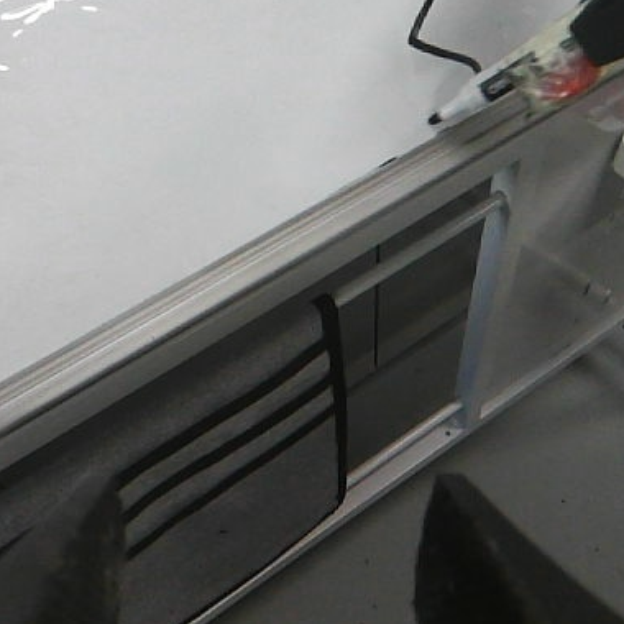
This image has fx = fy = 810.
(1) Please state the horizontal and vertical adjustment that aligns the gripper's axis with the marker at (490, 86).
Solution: right by 9.9 cm, then up by 3.4 cm
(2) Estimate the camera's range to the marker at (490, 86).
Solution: 35.6 cm
